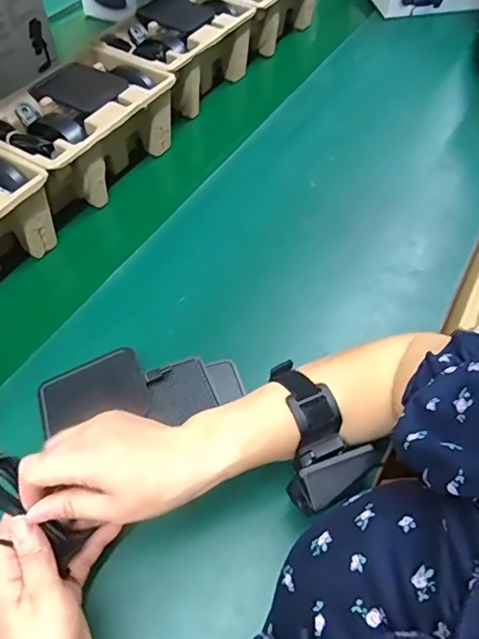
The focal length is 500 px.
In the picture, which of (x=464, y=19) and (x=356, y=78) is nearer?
(x=356, y=78)

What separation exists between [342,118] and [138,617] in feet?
2.13

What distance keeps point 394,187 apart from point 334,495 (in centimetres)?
45.1

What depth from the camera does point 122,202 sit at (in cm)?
67.3

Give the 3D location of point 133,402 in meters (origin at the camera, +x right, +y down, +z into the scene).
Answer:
(-0.095, 0.074, 0.455)

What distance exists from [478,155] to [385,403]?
1.666 feet

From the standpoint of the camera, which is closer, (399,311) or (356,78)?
(399,311)

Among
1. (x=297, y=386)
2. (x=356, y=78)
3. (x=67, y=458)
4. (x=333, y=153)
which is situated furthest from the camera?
(x=356, y=78)

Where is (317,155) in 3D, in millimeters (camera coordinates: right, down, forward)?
(110, -230, 683)

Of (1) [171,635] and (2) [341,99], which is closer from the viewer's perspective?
(1) [171,635]

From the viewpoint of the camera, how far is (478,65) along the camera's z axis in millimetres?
866

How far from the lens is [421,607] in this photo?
0.22 meters

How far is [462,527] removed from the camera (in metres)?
0.22

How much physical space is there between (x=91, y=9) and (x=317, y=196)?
64.2cm

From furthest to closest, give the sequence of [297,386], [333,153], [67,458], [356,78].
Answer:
1. [356,78]
2. [333,153]
3. [297,386]
4. [67,458]

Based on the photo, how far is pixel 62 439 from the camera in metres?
0.34

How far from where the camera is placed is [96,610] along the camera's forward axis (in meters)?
0.39

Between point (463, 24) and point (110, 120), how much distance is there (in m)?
0.75

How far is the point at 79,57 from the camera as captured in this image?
68.5 cm

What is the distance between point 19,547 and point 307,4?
961 millimetres

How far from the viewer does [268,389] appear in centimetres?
38.3

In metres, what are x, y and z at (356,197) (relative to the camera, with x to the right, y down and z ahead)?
(0.155, -0.162, 0.654)

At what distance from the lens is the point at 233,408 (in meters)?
0.37
